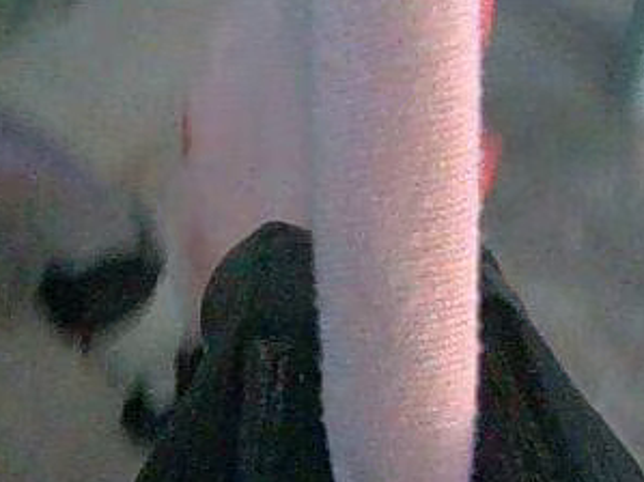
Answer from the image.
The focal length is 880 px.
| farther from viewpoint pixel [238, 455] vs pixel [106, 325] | Pixel [106, 325] |
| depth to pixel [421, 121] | 5.9 cm |
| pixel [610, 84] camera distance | 95.3 cm |
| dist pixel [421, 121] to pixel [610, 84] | 96.1 cm |
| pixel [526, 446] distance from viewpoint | 6.1 cm |
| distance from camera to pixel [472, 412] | 6.2 cm |
